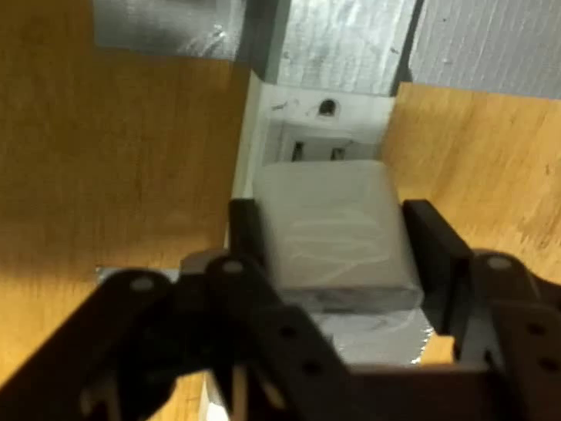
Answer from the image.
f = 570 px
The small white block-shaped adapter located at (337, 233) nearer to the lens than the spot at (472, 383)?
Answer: No.
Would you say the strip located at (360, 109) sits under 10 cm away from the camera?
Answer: No.
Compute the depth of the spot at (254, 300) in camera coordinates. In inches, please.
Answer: 4.3 in.
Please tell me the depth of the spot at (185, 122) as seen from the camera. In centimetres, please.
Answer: 19.8 cm.
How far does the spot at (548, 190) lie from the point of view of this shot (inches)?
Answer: 9.6 in.
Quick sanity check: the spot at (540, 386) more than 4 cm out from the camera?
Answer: Yes.
